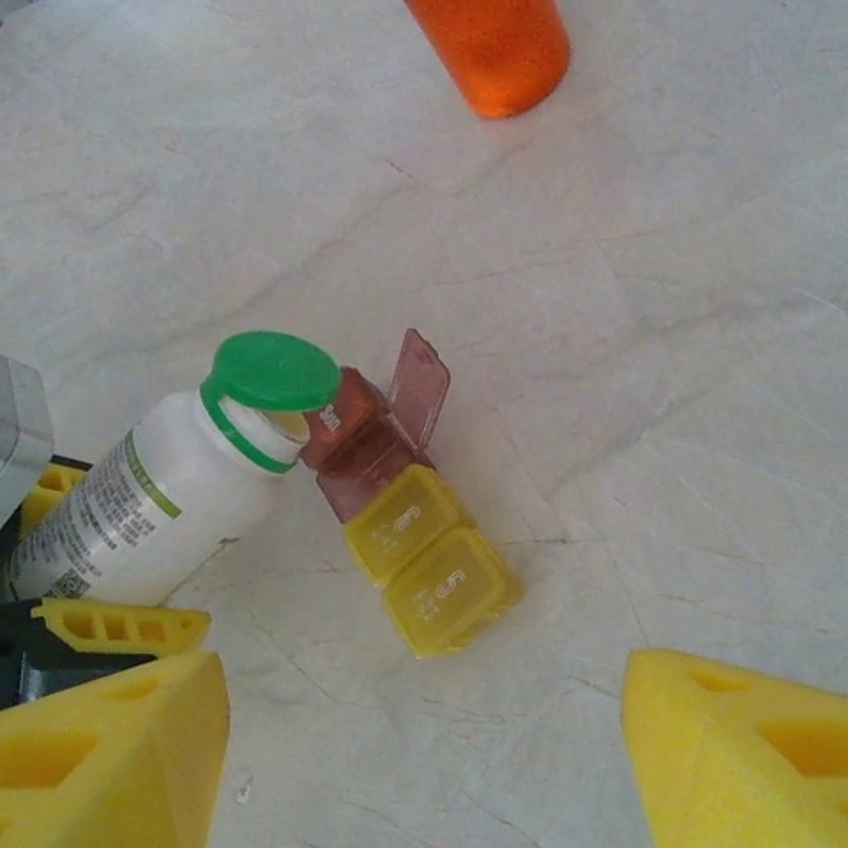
### What's the minimum gripper opening that fits around the white pill bottle seen at <195, 476>, in inches? Return JSON.
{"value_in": 1.8}

### Which is closer: the orange bottle seen at <504, 48>, the green cap? Return JSON.
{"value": "green cap"}

### how far away is the white pill bottle seen at <195, 476> from the camera in this shot
[inches] Return JSON.
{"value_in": 8.0}

### Guess the length of the white pill bottle seen at <195, 476>. [inches] Return JSON.
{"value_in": 4.2}

